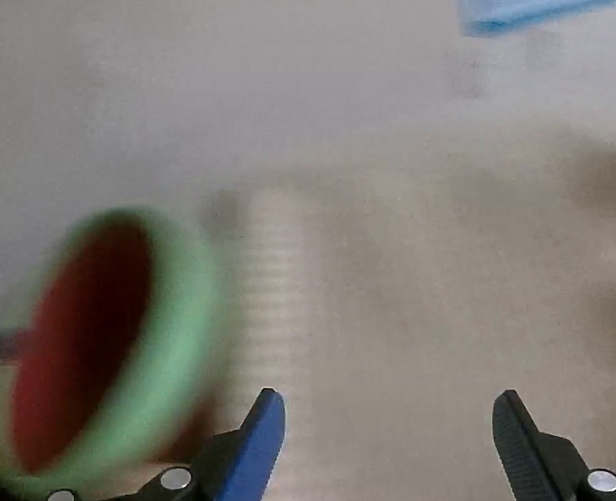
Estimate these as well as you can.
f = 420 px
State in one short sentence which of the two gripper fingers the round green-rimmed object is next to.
The round green-rimmed object is next to the left gripper finger.
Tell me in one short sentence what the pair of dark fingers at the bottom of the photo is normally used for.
They are normally used for grasping and holding objects.
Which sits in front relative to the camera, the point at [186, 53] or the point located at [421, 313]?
point located at [421, 313]
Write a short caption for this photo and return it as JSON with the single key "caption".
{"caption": "A gripper above beige fabric, with a blurry green-rimmed object with a red inside at the left"}
